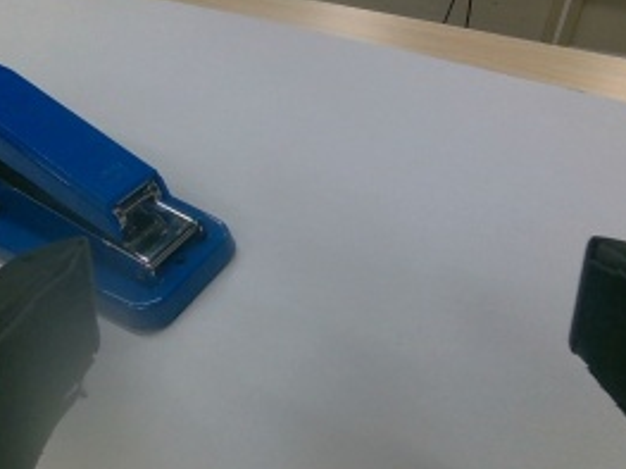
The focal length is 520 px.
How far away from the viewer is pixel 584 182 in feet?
0.708

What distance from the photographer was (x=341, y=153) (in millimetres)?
232

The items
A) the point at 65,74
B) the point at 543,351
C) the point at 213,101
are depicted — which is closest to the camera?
the point at 543,351

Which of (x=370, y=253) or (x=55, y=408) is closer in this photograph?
(x=55, y=408)

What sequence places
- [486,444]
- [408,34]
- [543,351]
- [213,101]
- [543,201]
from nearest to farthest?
[486,444]
[543,351]
[543,201]
[213,101]
[408,34]

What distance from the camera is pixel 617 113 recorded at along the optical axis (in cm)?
25.3

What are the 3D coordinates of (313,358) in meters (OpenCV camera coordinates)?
(0.000, 0.037, 0.156)

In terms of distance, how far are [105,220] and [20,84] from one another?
0.063 m

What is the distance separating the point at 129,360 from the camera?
0.509 ft

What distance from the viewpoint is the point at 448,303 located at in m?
0.171

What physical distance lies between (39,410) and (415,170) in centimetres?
18.0

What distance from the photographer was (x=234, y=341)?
0.160 m

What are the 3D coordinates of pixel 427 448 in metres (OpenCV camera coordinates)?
(0.030, 0.056, 0.137)

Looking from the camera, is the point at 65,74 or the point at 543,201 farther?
the point at 65,74

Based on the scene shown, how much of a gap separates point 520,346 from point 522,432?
28 mm

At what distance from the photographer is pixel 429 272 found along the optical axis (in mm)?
181

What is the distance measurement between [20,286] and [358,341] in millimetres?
108

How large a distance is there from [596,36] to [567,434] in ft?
4.436

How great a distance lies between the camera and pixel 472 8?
1304mm

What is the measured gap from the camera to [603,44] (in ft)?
4.065

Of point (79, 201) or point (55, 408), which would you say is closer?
point (55, 408)

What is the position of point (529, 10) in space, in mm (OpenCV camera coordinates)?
(521, -540, 1256)

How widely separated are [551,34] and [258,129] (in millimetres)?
1268
